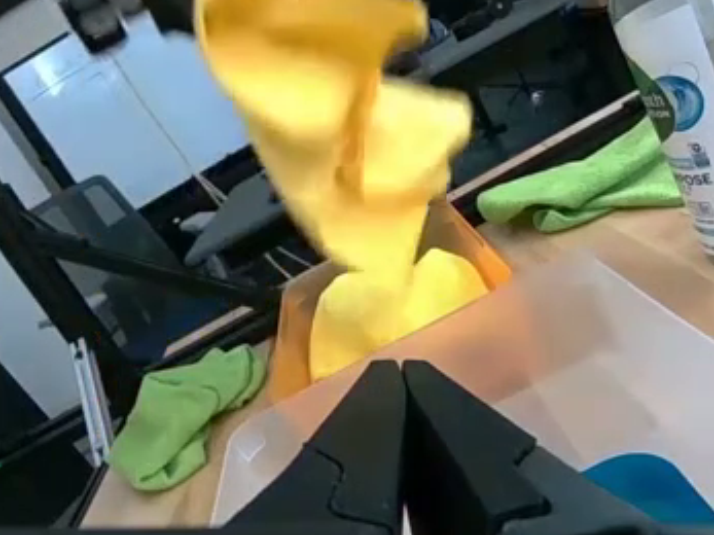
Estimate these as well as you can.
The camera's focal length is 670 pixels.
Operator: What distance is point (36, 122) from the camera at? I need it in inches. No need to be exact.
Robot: 137 in
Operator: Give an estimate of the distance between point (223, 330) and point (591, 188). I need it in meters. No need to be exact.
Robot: 0.47 m
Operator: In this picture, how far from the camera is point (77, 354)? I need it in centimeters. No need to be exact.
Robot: 77 cm
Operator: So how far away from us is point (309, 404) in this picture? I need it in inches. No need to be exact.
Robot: 17 in
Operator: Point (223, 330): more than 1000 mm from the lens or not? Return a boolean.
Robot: false
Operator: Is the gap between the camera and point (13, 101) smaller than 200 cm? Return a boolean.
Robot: false
